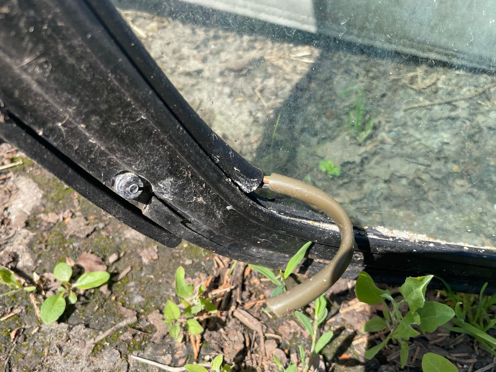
The camera is separated from the green weed at x=394, y=315 by 10.2 inches.
Looking through the camera, the small green seedling at x=314, y=345 is about 10.1 inches away.
Looking at the spot at x=121, y=36 and the olive green wire, what sits nearer the lens is the spot at x=121, y=36.
Comparing the spot at x=234, y=76 with the spot at x=3, y=172, the nearer to the camera is the spot at x=234, y=76.
The small green seedling at x=314, y=345 and the green weed at x=394, y=315 are 1.6 inches apart.
